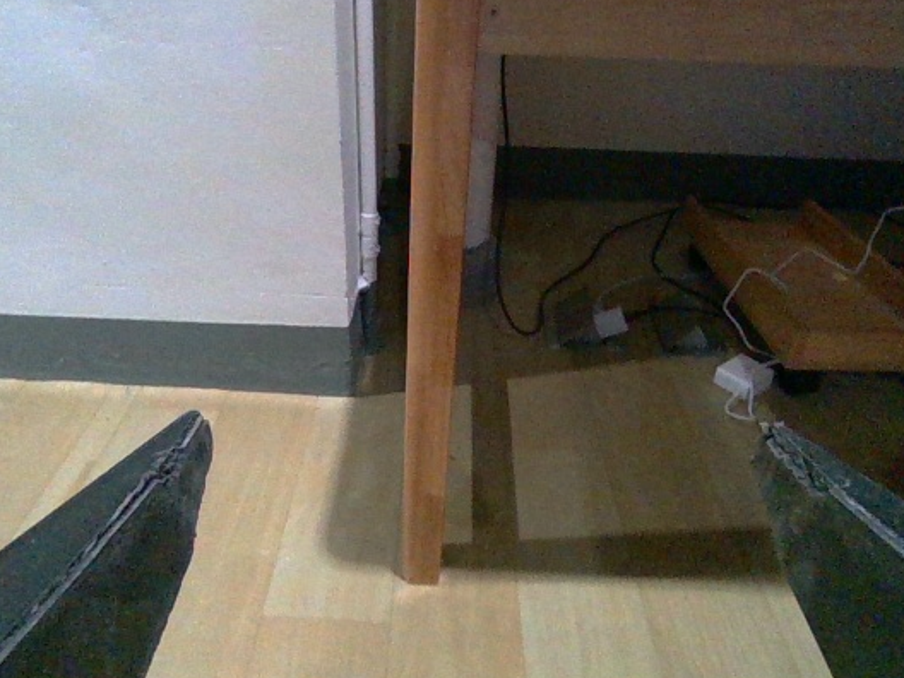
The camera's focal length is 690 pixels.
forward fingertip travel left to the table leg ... 345 millimeters.
